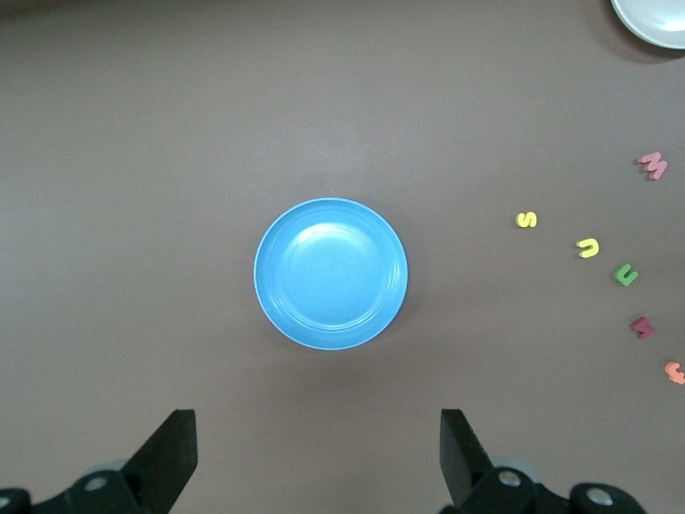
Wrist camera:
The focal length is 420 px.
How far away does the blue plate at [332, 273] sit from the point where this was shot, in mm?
The blue plate at [332, 273] has a depth from the camera of 550 millimeters.
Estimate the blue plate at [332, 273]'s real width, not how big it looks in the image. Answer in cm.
The width across the blue plate at [332, 273] works out to 19.7 centimeters.
